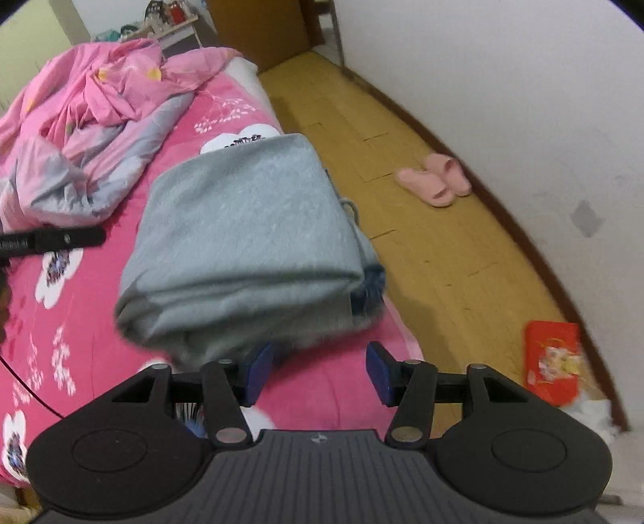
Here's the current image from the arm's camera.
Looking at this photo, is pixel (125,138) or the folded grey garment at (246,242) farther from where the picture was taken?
pixel (125,138)
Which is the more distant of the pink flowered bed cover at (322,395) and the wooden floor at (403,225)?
the wooden floor
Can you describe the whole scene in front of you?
You are looking over a bed with a pink flowered cover, with a folded grey garment lying on it and a rumpled pink and grey cloth further back. Beside the bed is a yellowish-brown floor with a pair of pink slippers and a red packet near a pale wall. Your dark gripper is in the foreground.
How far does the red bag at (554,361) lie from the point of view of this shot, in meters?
0.643 m
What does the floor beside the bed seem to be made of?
It seems to be made of yellowish-brown wood or wood-look planks.
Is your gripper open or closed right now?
It is open.
